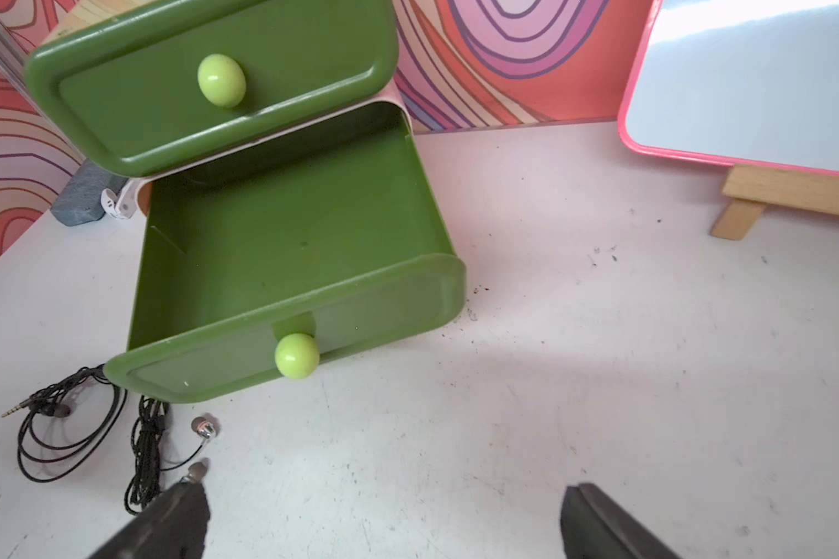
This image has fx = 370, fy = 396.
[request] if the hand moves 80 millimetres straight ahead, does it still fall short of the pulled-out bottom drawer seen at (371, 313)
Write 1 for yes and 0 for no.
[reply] 1
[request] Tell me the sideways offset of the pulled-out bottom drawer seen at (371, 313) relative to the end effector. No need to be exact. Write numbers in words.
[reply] twelve millimetres left
